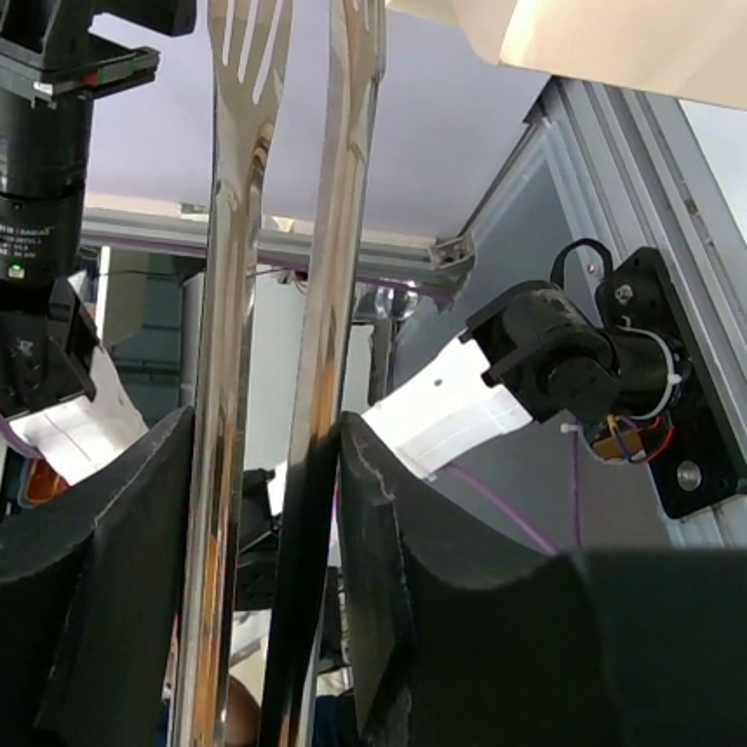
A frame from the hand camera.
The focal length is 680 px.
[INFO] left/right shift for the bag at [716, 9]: right 0.10m
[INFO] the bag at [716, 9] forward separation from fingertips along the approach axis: 0.08m
